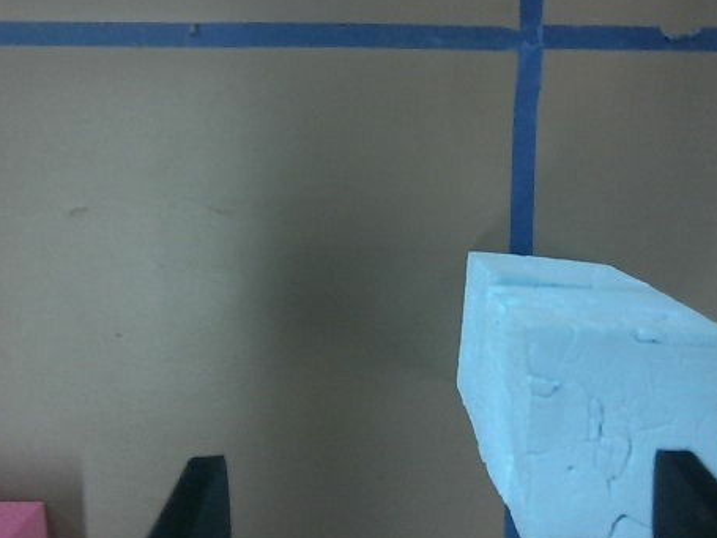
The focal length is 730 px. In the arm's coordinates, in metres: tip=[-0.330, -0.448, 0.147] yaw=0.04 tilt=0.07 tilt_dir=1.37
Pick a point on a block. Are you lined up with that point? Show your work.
Block: at (590, 371)
Going straight down, the gripper lands at: (405, 326)
Error right in the image ≈ 0.044 m
Error up in the image ≈ 0.011 m (as if seen from straight overhead; perspective puts the point's pixel below the landing spot)
Image right, in the arm's axes = (cos(yaw), sin(yaw)) = (cos(0.04), sin(0.04)) = (0.999, 0.040)
Image up, in the arm's axes = (-sin(yaw), cos(yaw)) = (-0.040, 0.999)
Move = error right × image right + error up × image up = 0.044 × (0.999, 0.040) + 0.011 × (-0.040, 0.999) = (0.044, 0.013) m
Target = tip + move = (-0.330, -0.448) + (0.044, 0.013) = (-0.286, -0.435) m
Length of the move = √(0.044² + 0.013²) = 0.046 m
Lined up (within 0.02 m)? 0.046 ≥ 0.02, so no
